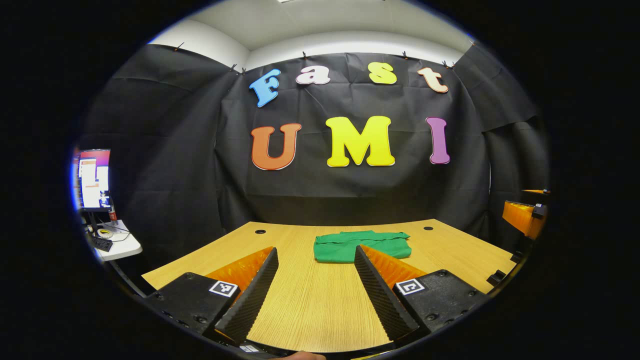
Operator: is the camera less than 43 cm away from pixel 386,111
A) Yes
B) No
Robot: B)
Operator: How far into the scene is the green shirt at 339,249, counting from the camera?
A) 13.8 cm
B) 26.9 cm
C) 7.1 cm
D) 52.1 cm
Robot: D)
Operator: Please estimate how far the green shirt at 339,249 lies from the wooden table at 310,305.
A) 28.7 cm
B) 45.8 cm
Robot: A)
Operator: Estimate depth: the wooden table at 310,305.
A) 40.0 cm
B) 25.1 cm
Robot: B)
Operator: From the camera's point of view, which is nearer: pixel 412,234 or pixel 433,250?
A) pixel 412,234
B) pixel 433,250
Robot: B)
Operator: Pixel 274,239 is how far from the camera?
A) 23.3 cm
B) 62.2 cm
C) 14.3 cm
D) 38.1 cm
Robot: B)
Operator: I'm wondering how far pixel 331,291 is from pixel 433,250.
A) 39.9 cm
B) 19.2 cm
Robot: A)
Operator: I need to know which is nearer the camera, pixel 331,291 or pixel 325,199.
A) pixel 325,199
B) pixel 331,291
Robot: B)
